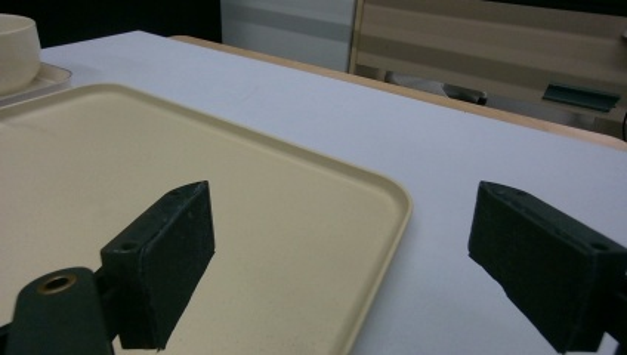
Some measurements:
1. Please report the distance between the lens and the tray at x=222, y=193.
243 millimeters
2. Determine the additional camera distance of pixel x=573, y=119 over pixel x=541, y=25.
418 millimeters
3. Estimate the extra distance from the camera to pixel x=457, y=36 compared with pixel x=300, y=105.
872 millimeters
4. If I'm looking through this camera, how far away is pixel x=571, y=53?
1112 millimeters
